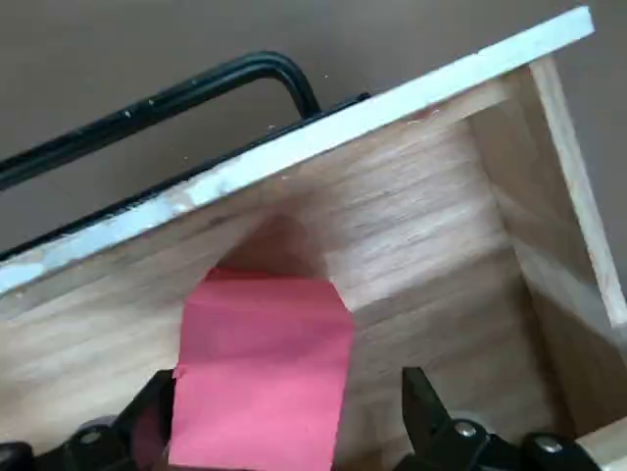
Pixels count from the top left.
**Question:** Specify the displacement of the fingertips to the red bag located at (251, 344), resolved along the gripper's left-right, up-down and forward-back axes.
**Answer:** Left: 1.3 cm, up: 2.0 cm, back: 2.3 cm.

